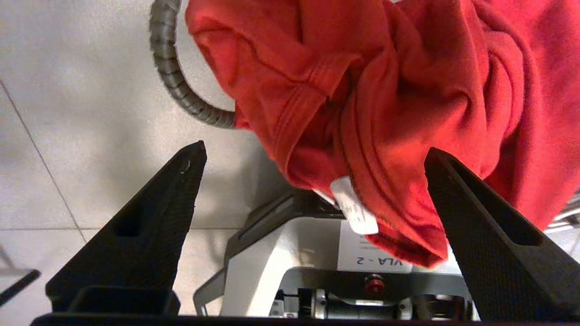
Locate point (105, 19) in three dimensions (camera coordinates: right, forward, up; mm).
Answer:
(-329, 529, 263)

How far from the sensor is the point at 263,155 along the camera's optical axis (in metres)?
0.63

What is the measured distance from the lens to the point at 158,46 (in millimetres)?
147

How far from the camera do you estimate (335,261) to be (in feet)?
1.35

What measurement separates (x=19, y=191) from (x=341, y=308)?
0.82 m

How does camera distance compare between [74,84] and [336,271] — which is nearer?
[336,271]

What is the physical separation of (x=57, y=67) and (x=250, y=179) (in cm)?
43.9

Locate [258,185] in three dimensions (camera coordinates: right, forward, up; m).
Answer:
(-0.066, 0.666, -0.046)

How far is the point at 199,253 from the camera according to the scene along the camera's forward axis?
2.551 ft

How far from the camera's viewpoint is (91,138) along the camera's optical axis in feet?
2.12

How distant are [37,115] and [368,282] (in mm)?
738

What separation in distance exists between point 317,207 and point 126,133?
0.47m

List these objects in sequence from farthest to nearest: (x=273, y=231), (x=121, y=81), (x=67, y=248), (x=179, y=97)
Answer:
(x=67, y=248) > (x=121, y=81) > (x=273, y=231) > (x=179, y=97)

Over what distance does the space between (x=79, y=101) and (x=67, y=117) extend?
52 mm

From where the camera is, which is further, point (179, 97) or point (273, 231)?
point (273, 231)

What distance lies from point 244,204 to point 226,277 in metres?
0.24

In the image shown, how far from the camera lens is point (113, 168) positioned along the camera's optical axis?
68.0cm

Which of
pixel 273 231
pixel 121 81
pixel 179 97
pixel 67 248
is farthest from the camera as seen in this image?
pixel 67 248

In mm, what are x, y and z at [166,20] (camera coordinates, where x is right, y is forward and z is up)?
(-60, 143, 71)

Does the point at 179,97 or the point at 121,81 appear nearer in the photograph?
the point at 179,97

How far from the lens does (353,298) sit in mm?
451

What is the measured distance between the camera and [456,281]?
16.26 inches

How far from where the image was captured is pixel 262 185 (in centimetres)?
66.5
